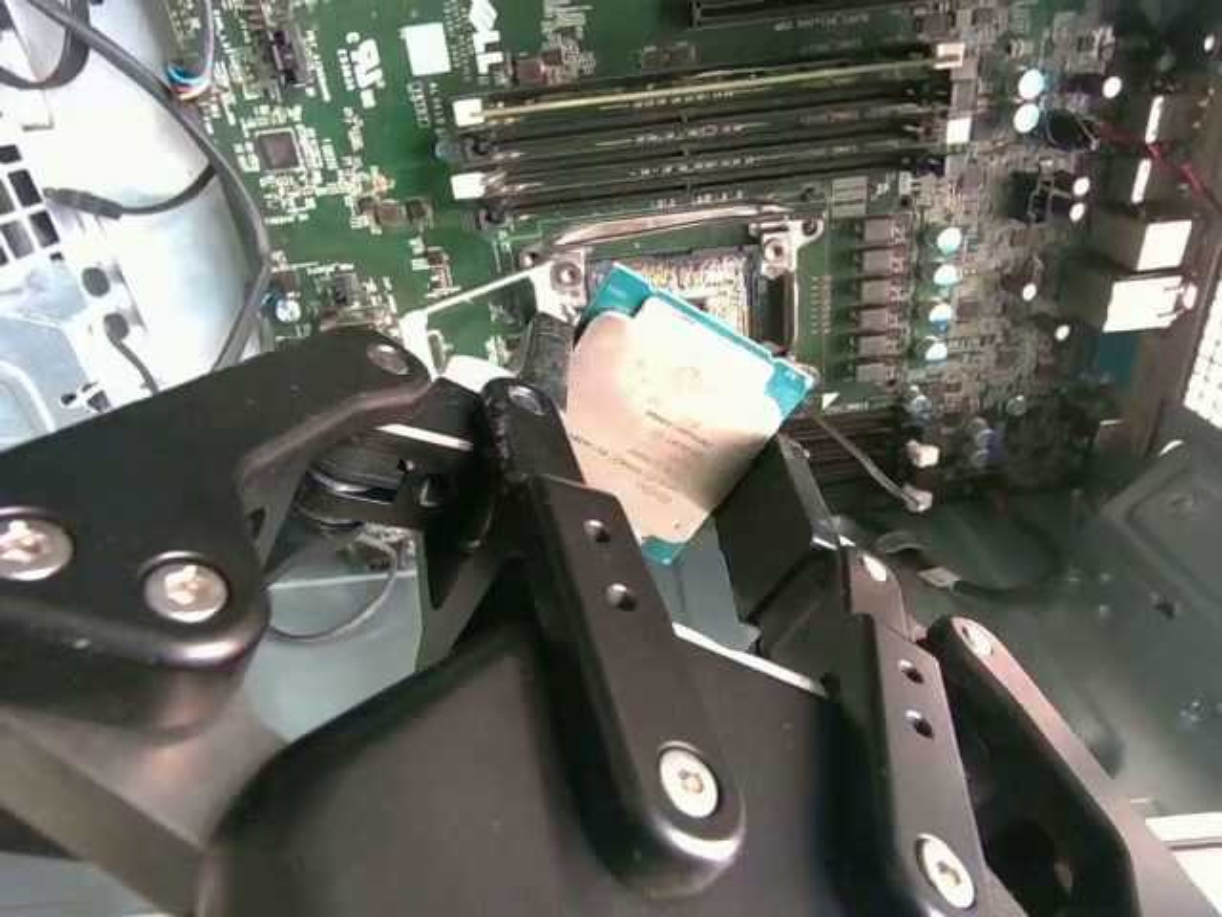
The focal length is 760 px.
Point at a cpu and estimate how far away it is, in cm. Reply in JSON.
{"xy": [684, 411], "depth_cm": 14.4}
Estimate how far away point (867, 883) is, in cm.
6.6
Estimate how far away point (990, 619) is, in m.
0.258
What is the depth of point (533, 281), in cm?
24.9
